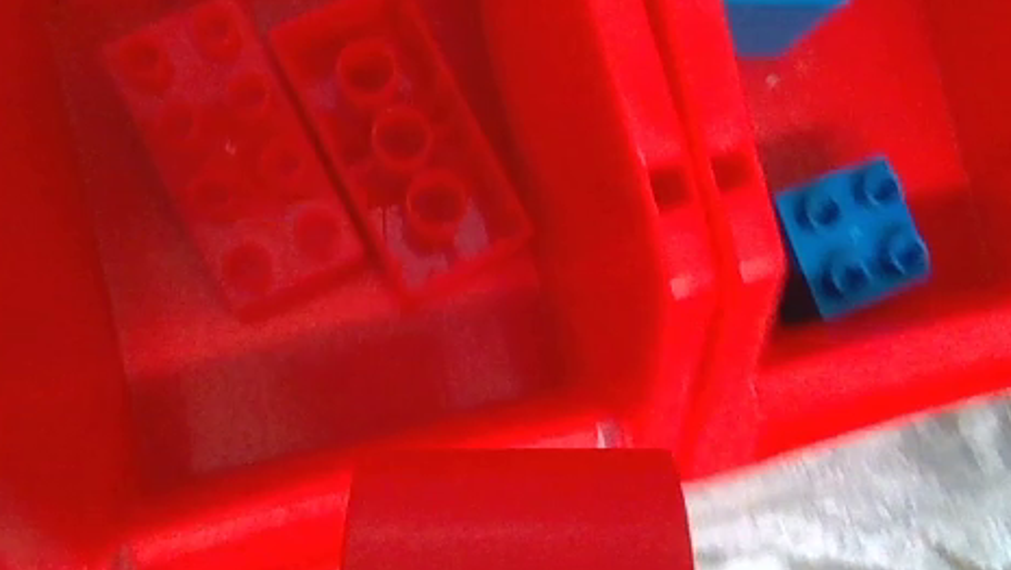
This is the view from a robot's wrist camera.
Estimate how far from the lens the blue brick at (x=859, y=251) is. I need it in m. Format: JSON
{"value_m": 0.199}
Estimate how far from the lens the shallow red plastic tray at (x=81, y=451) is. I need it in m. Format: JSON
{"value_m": 0.155}
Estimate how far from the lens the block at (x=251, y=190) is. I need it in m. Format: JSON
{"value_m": 0.182}
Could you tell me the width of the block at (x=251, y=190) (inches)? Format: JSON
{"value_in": 1.2}
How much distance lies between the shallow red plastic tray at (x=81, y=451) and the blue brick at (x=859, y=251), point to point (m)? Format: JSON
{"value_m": 0.172}
